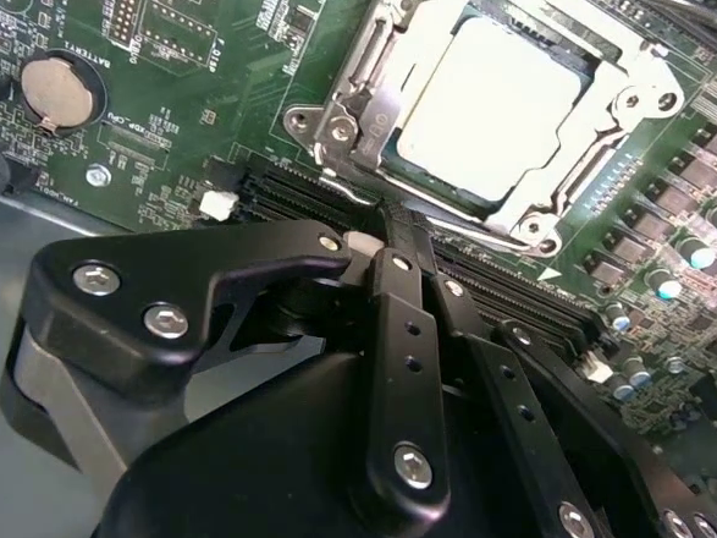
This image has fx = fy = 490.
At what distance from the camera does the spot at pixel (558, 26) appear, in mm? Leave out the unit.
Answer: 125
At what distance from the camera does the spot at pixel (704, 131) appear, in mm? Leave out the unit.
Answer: 144
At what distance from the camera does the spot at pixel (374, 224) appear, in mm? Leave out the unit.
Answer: 152
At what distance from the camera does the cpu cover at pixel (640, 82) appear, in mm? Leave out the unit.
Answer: 134
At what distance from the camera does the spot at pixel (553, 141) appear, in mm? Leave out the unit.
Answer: 141
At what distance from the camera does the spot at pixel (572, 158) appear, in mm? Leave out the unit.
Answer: 145
